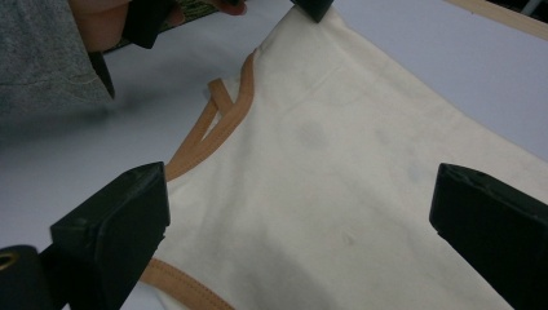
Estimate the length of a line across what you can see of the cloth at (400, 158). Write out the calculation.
Actual span ≈ 25.7 cm
Edges: (173, 157), (537, 159)
Apparent span = √((537 - 173)² + (159 - 157)²) = 364 px
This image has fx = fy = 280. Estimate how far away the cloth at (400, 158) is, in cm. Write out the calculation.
Distance from the camera = focal length × actual span / apparent span = 280 × 25.7 / 364 = 19.8 cm
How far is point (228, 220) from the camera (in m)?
0.164
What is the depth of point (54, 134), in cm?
20.2
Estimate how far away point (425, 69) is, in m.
0.258
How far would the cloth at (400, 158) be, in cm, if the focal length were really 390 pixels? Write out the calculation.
Distance from the camera = focal length × actual span / apparent span = 390 × 25.7 / 364 = 27.5 cm
